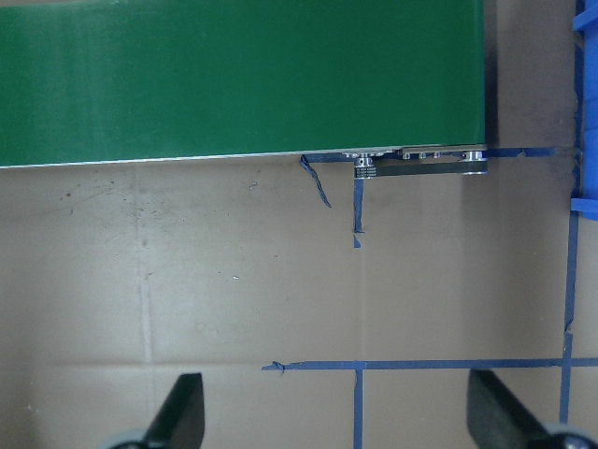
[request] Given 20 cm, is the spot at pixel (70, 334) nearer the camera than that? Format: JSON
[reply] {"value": false}
